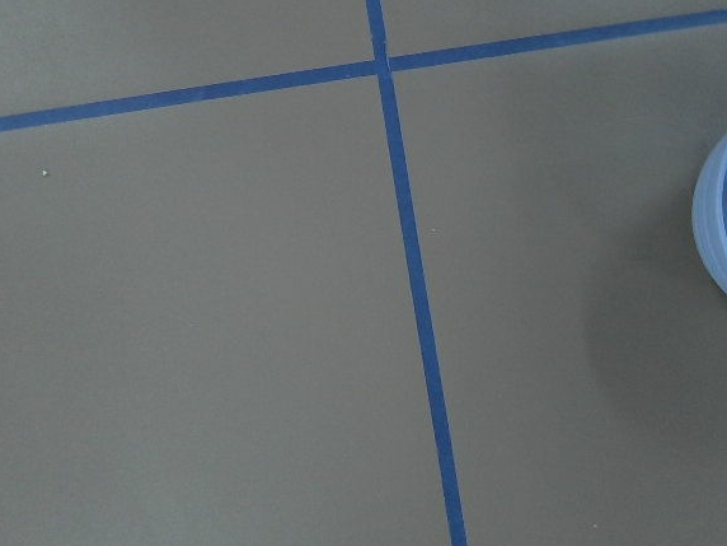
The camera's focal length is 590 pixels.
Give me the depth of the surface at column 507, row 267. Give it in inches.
~15.5 inches
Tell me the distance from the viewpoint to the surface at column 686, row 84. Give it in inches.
~15.7 inches
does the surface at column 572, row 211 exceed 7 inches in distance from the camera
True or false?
true
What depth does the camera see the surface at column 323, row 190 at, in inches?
~15.5 inches
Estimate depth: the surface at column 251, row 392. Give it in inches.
~15.3 inches
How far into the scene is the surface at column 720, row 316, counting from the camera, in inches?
~15.5 inches
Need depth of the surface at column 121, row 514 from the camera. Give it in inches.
~15.2 inches
